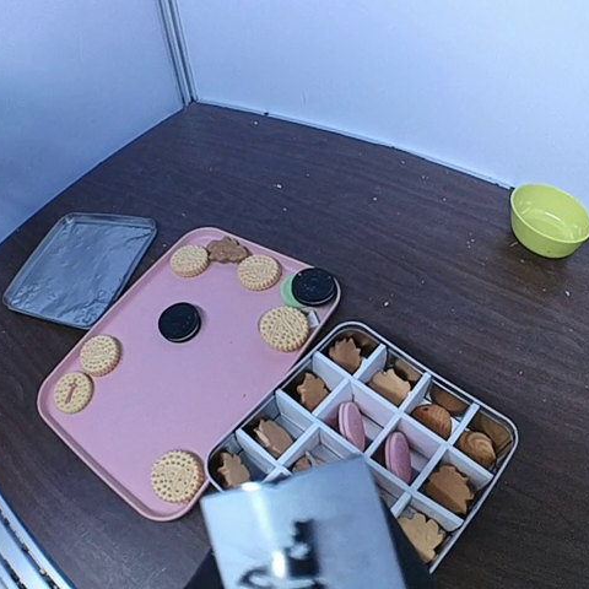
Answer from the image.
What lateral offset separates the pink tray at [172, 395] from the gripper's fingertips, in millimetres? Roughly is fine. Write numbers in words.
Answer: left one hundred thirty-one millimetres
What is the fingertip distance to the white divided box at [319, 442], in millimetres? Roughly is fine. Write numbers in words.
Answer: two hundred thirty-two millimetres
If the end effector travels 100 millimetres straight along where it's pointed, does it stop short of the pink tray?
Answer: yes
